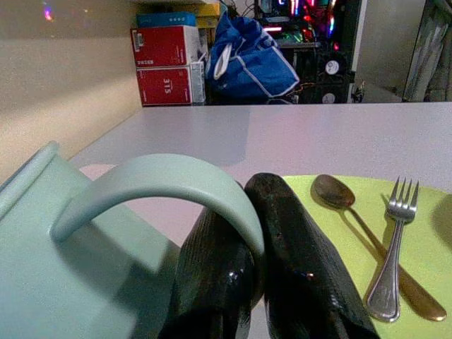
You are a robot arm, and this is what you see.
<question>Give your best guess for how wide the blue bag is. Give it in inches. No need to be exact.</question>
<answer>Something like 11 inches.</answer>
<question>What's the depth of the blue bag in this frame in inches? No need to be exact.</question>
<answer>34 inches from the camera.</answer>
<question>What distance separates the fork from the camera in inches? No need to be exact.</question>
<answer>9 inches from the camera.</answer>
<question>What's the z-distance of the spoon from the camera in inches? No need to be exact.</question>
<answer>Somewhere near 11 inches.</answer>
